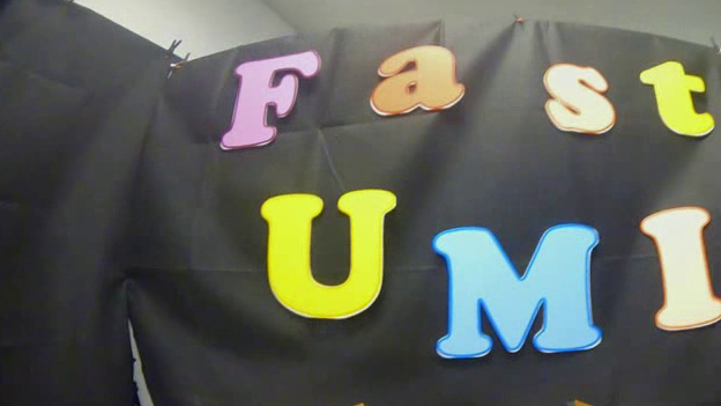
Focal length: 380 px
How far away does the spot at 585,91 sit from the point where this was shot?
That's 28.7 inches.

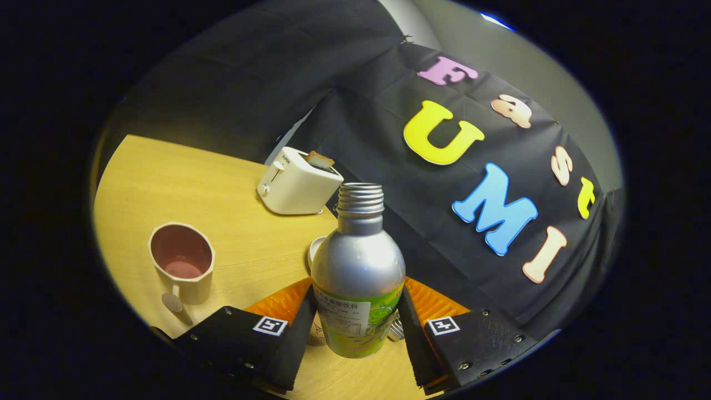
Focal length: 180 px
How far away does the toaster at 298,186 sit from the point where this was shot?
That's 16.9 inches.

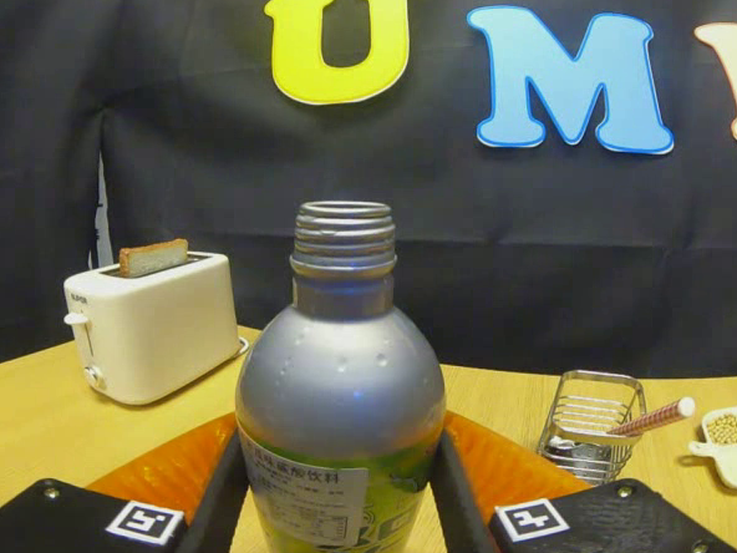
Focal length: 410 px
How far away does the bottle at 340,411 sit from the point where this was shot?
That's 3.7 inches.

